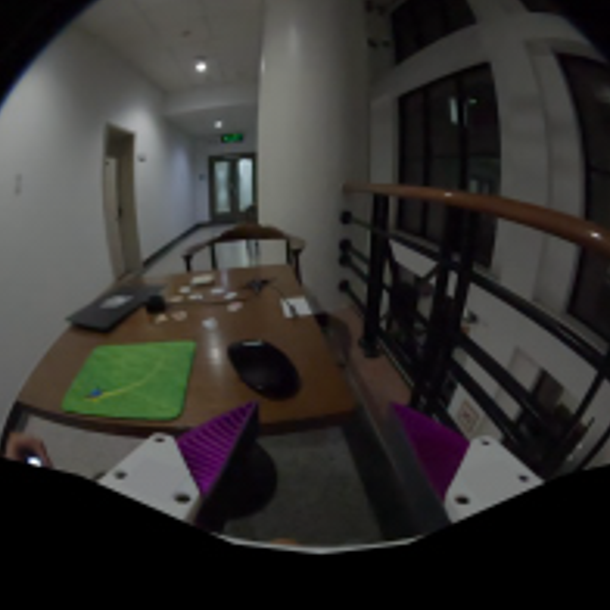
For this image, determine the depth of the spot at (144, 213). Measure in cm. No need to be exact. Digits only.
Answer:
350
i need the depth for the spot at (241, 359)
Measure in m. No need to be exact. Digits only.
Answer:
0.39
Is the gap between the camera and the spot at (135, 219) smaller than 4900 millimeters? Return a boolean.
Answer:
True
